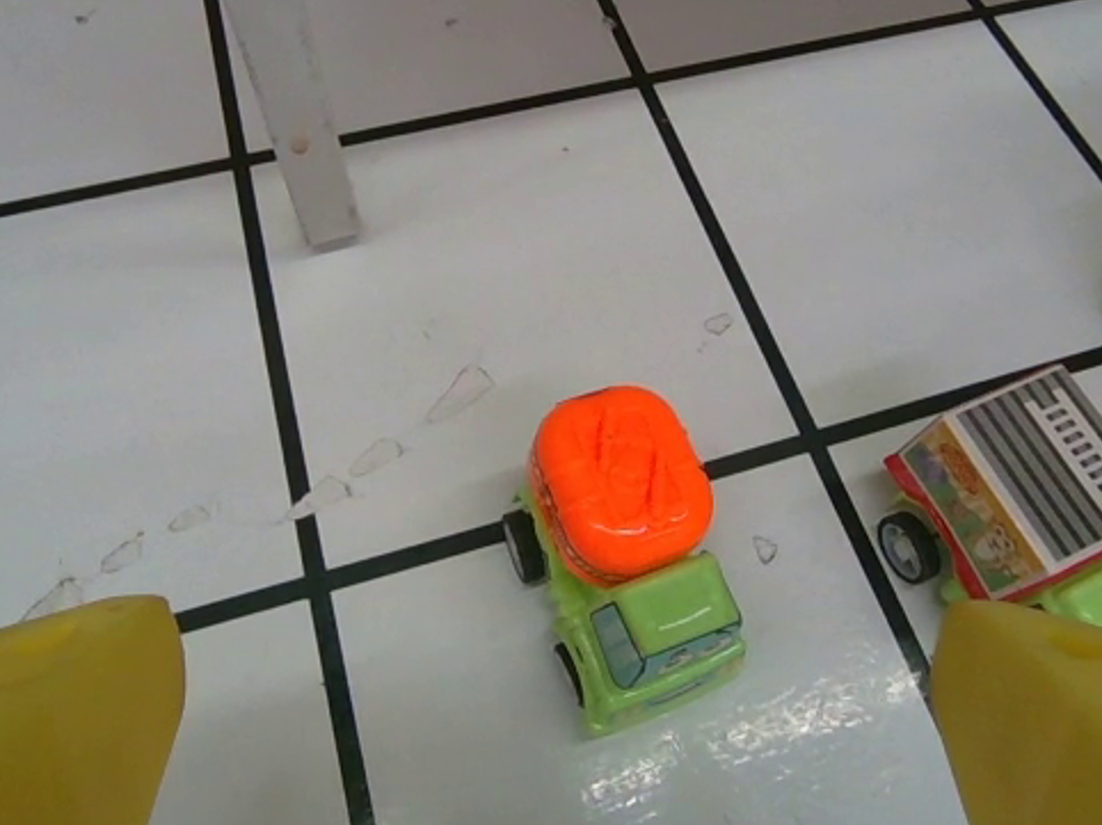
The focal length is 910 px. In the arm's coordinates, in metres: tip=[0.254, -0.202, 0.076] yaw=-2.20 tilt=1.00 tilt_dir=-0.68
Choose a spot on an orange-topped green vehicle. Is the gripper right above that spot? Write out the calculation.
Orange-topped green vehicle: at (607, 524)
Going straight down, the gripper lands at: (524, 722)
Gap right in the image ~ 0.010 m
Gap up in the image ~ 0.023 m
Image right, in the arm's axes = (cos(yaw), sin(yaw)) = (cos(-2.20), sin(-2.20)) = (-0.589, -0.808)
Image up, in the arm's axes = (-sin(yaw), cos(yaw)) = (0.808, -0.589)
Move = gap right * image right + gap up * image up = 0.010 * (-0.589, -0.808) + 0.023 * (0.808, -0.589) = (0.013, -0.022) m
Target = tip + move = (0.254, -0.202) + (0.013, -0.022) = (0.267, -0.224) m
Length of the move = sqrt(0.013**2 + (-0.022)**2) = 0.026 m
Lined up (within 0.02 m)? 0.026 >= 0.02, so no
